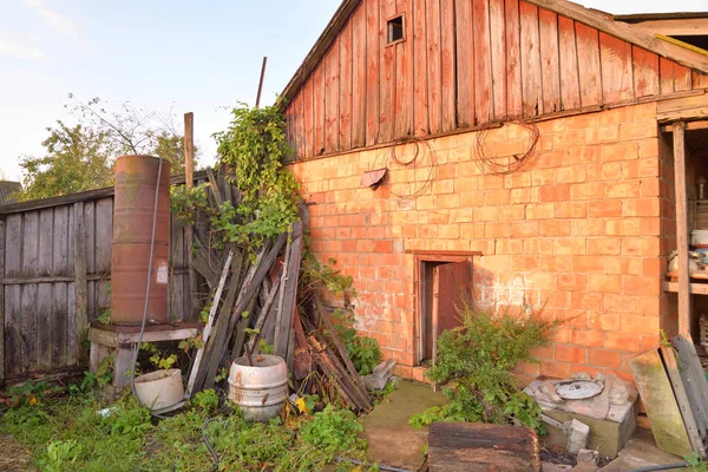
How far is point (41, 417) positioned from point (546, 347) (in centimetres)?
616

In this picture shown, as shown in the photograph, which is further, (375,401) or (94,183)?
(94,183)

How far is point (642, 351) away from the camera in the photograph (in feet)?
15.4

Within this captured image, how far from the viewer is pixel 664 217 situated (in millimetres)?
4746

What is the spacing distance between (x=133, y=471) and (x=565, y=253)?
5.06 metres

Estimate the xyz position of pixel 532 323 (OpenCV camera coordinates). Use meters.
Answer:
(2.10, 1.03, 5.14)

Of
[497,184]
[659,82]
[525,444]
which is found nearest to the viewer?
[525,444]

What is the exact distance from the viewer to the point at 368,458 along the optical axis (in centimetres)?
435

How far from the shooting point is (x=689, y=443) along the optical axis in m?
4.09

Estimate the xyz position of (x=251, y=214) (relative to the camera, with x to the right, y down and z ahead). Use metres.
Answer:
(-1.78, -0.38, 7.62)

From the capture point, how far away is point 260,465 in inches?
167

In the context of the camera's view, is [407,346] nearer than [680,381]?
No

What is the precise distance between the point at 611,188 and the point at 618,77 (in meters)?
1.24

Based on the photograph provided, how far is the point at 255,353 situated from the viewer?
20.7ft

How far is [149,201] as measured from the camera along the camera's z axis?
5.86 metres

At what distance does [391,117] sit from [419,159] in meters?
0.89

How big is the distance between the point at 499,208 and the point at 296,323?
11.1 feet

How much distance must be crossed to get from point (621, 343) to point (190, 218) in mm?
6514

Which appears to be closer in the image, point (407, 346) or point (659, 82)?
point (659, 82)

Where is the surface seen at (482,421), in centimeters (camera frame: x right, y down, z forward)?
(139, 202, 475)

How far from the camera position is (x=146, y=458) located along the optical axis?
4.35 m

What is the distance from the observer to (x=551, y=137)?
17.3ft

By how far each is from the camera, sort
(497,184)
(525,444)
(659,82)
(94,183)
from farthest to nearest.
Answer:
(94,183) > (497,184) > (659,82) > (525,444)
